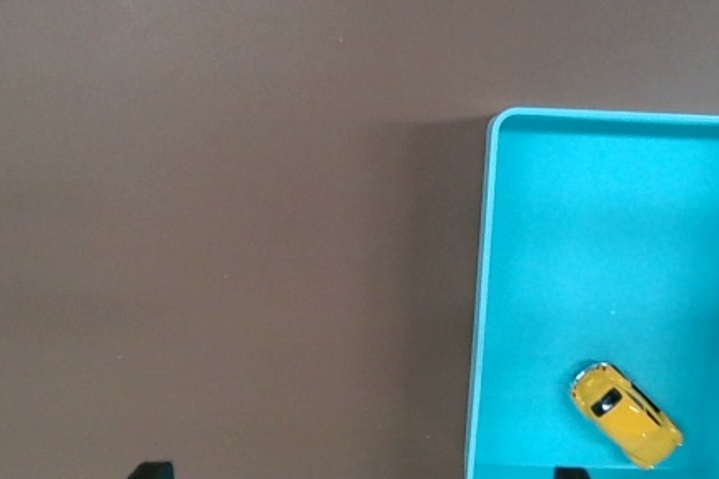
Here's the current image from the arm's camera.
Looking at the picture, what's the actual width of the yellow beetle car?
Just about 4.5 centimeters.

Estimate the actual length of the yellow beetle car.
around 9.4 centimeters

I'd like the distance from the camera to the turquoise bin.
Around 50.9 centimeters.

